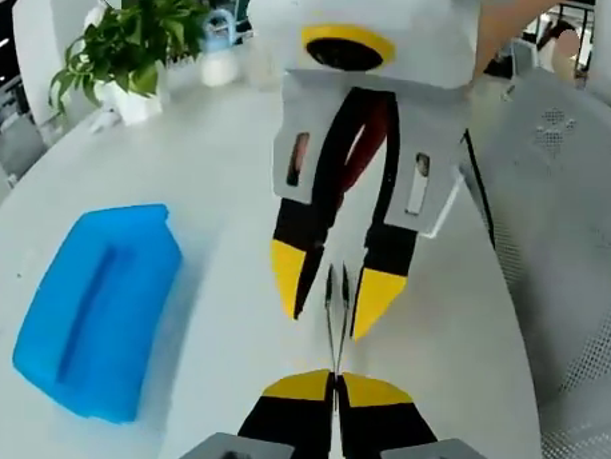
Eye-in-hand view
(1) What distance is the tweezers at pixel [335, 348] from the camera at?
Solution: Close to 17.3 cm.
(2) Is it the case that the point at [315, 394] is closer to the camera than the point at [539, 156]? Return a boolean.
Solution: True
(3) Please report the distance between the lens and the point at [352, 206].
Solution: 26.7 cm.
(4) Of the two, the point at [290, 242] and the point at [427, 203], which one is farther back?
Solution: the point at [290, 242]
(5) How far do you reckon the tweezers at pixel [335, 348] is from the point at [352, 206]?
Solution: About 14.1 cm.
